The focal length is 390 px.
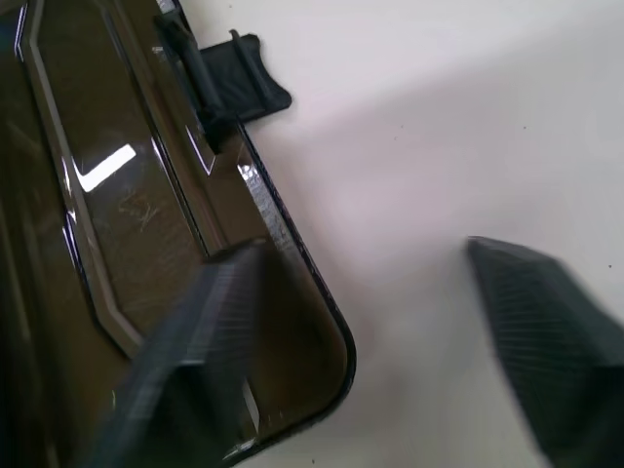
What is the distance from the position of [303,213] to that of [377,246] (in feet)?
0.074

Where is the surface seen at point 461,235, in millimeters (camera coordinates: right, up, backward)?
(42, -1, -105)

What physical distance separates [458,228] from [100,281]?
0.099 meters

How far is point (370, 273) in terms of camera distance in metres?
0.102

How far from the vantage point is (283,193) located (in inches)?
4.35

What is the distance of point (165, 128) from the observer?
117 mm

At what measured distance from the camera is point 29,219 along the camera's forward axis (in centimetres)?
11.1

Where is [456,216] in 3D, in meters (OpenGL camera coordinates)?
(0.041, 0.004, -0.107)

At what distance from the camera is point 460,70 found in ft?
0.404

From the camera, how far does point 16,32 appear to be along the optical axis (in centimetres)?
13.3

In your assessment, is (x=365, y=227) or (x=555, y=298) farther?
(x=365, y=227)

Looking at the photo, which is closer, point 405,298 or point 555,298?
point 555,298

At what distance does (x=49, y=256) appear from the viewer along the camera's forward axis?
107 mm

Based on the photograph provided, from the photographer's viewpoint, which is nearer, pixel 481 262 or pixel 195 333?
pixel 195 333

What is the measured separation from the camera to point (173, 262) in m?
0.104

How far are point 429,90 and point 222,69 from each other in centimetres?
6.6

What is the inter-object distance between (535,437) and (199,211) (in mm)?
94

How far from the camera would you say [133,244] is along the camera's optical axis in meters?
0.107

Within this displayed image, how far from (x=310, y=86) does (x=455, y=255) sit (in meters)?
0.069

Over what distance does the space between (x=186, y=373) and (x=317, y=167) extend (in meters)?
0.071

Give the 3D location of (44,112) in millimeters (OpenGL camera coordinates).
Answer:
(-86, 39, -122)
